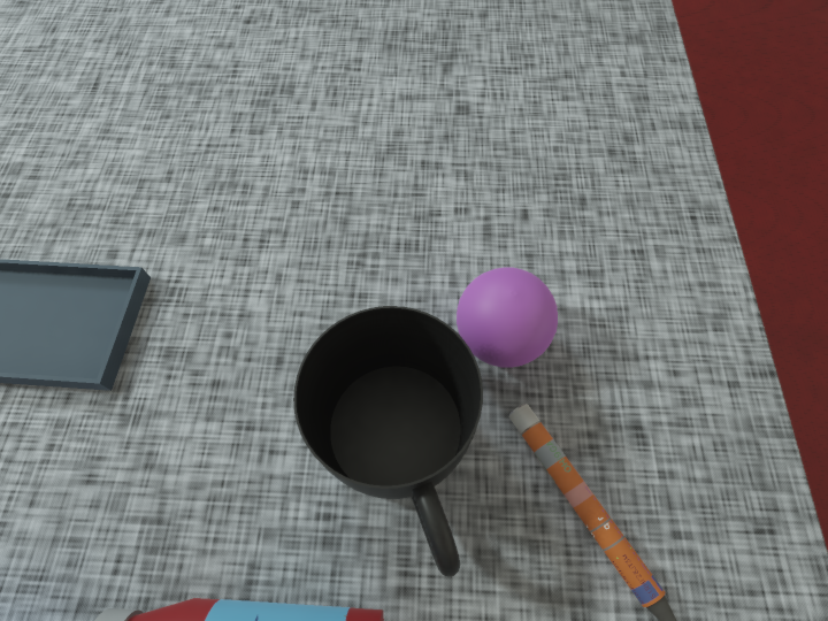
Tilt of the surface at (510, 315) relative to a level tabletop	24 degrees
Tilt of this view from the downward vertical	27 degrees
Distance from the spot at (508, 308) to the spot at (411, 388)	0.076m
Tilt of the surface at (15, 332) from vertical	90 degrees
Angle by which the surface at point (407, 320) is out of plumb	1 degree
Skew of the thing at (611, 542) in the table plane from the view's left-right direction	59 degrees
